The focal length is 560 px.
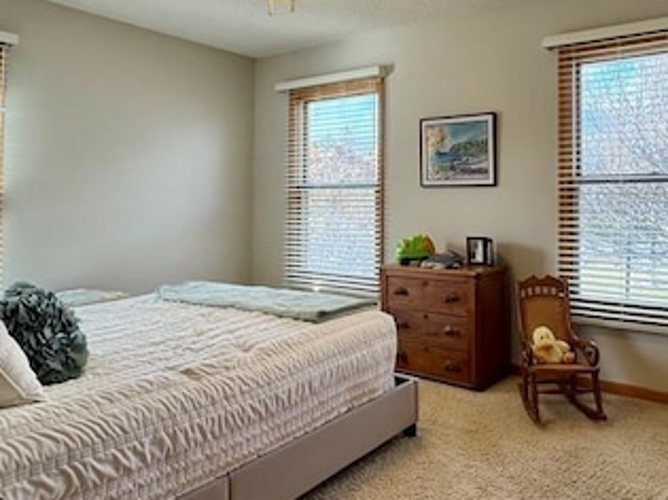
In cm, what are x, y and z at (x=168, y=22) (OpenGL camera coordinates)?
(-121, 174, -432)

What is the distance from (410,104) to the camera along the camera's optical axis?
4184mm

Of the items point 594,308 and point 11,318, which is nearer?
point 11,318

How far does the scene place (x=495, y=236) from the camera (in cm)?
382

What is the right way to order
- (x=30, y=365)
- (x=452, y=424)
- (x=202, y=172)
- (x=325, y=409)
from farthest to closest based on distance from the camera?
1. (x=202, y=172)
2. (x=452, y=424)
3. (x=325, y=409)
4. (x=30, y=365)

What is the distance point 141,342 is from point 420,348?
6.21 ft

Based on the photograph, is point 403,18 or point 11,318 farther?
point 403,18

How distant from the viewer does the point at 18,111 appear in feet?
12.7

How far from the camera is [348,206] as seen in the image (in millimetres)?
4678

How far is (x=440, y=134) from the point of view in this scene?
4.02 metres

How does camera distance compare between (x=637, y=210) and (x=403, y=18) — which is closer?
(x=637, y=210)

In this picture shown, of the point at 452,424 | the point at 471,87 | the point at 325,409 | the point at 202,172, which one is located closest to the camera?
the point at 325,409

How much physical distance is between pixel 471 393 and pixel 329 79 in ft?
8.85

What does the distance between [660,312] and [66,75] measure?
4.15 metres

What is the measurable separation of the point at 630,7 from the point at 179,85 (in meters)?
3.46

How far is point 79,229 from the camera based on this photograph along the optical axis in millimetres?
4232

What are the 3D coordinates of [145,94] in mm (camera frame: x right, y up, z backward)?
(-1413, 1227, -4508)

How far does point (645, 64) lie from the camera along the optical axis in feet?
9.99

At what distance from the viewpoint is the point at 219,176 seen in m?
5.12

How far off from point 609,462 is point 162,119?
391cm

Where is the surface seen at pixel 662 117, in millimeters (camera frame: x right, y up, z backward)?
(1954, 782, -3015)

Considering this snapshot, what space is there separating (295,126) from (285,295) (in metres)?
2.11

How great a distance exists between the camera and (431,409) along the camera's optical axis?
10.8 ft
